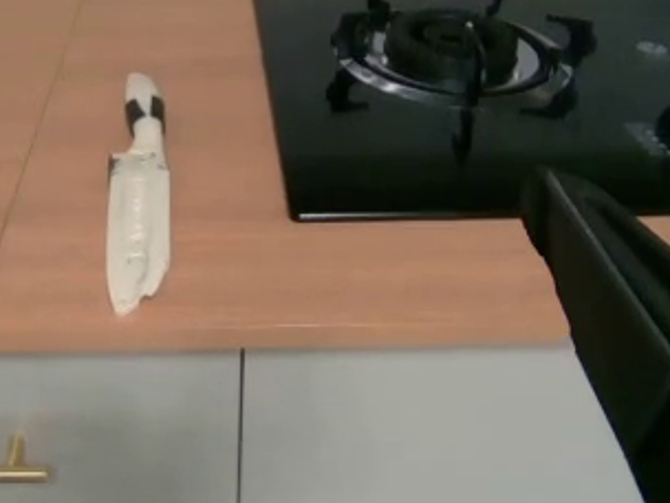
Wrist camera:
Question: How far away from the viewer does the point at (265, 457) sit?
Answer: roughly 20.8 inches

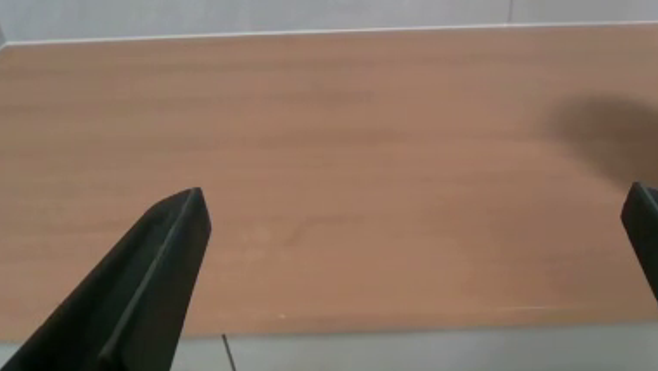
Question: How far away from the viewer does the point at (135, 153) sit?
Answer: roughly 23.6 inches

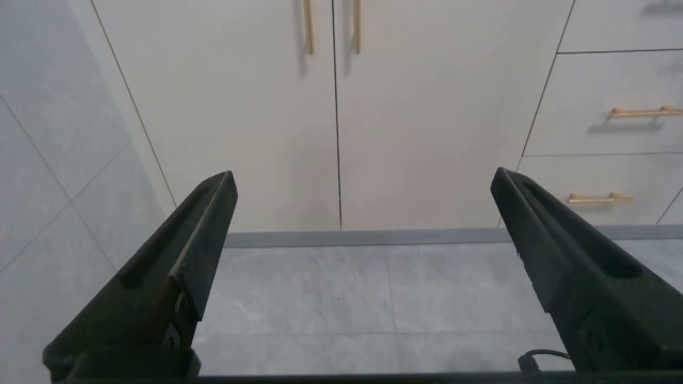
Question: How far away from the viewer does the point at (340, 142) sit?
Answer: roughly 29.2 inches

